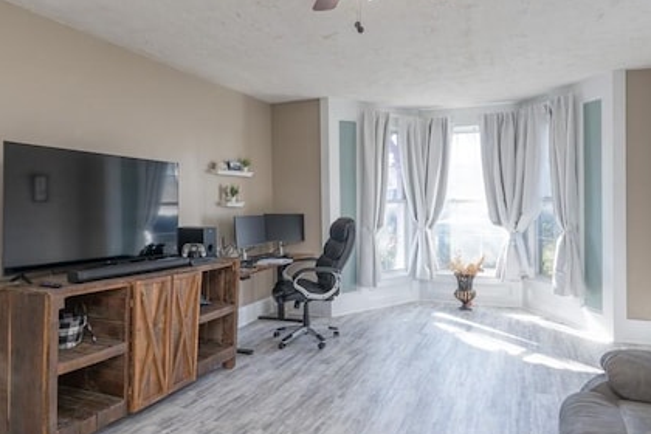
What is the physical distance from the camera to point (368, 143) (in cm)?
542

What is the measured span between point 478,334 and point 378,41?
3020 mm

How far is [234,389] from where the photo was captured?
329 centimetres

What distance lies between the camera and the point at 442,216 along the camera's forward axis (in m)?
5.87

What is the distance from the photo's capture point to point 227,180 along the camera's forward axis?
4.68 metres

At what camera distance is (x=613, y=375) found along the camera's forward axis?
2.24 meters

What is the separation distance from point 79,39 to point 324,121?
272 cm

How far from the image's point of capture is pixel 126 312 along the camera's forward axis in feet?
8.94

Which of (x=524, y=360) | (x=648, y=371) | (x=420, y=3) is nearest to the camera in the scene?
(x=648, y=371)

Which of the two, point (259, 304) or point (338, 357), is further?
point (259, 304)

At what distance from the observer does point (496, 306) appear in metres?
5.62

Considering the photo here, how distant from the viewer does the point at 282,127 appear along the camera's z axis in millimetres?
5432

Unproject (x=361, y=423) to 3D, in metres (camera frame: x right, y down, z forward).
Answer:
(0.22, 1.25, 2.77)

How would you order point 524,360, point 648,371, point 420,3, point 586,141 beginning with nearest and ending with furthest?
point 648,371, point 420,3, point 524,360, point 586,141

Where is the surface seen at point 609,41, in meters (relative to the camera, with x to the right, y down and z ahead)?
(2.15, -1.33, 3.26)

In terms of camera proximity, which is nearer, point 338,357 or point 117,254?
point 117,254

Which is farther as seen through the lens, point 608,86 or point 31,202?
point 608,86

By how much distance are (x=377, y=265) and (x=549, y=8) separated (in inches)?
137

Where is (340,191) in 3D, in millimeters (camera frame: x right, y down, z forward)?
(180, -319, 5340)

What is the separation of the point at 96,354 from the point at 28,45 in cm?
193

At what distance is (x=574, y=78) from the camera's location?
432cm

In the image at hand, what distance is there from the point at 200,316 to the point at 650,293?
3.98 m

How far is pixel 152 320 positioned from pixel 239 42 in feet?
6.74
